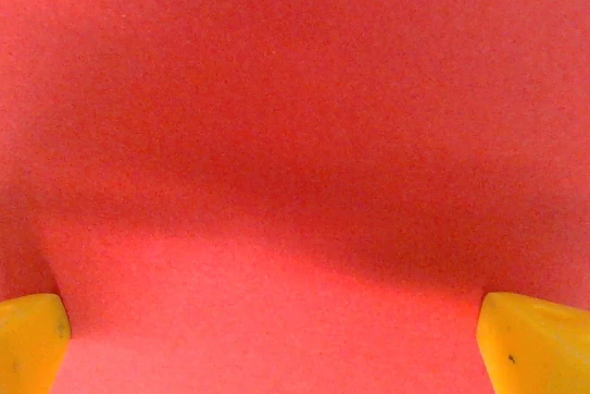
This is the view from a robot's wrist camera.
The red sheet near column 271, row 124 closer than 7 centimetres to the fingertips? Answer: yes
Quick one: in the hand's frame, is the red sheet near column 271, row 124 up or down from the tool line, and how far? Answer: 4.2 centimetres up
